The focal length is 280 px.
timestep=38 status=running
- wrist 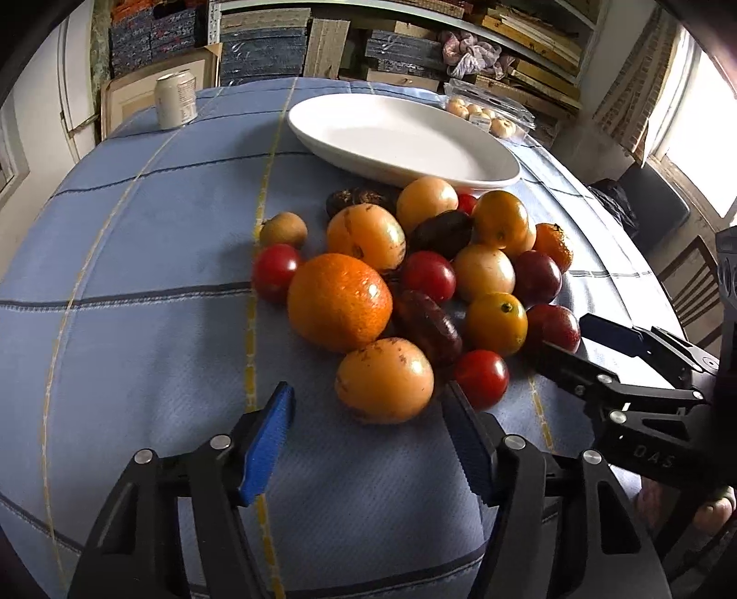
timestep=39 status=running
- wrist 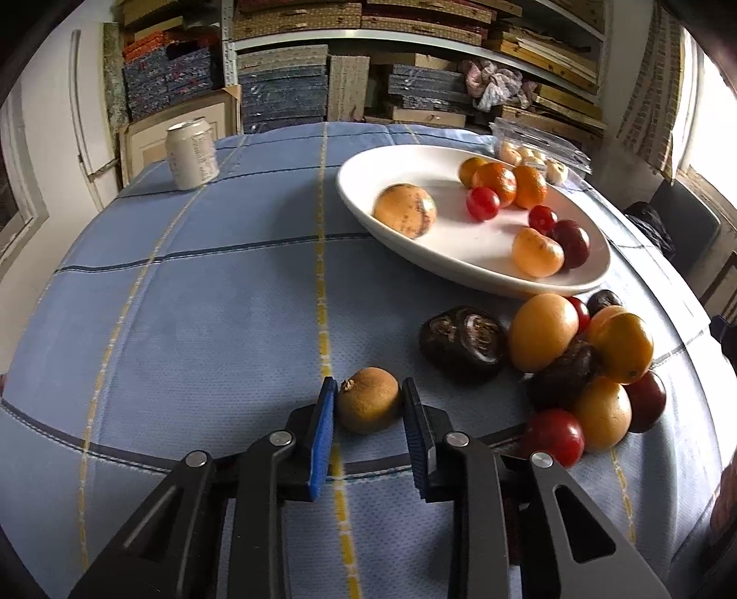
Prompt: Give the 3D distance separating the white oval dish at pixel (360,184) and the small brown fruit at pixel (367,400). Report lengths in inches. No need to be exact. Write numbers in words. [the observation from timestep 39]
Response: Seven inches

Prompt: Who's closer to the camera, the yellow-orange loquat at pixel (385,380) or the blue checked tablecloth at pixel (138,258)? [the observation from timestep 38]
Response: The yellow-orange loquat

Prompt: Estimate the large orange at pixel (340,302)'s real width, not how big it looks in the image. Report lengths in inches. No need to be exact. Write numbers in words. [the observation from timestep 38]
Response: Two inches

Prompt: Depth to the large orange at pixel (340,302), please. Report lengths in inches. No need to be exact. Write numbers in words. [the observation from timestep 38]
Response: Four inches

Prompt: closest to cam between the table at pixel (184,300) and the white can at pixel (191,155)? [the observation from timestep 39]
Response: The table

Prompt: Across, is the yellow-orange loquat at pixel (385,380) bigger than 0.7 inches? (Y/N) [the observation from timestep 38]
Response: Y

